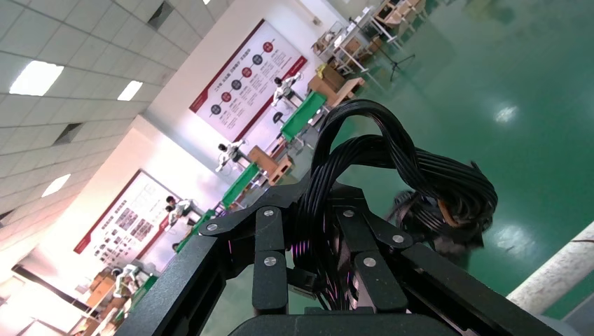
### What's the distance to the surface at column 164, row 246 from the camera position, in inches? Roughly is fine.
The camera is 317 in from the surface at column 164, row 246.

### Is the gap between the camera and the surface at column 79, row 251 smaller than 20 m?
yes

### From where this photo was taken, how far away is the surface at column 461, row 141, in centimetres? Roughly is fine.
About 239 cm.

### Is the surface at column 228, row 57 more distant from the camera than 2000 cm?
no

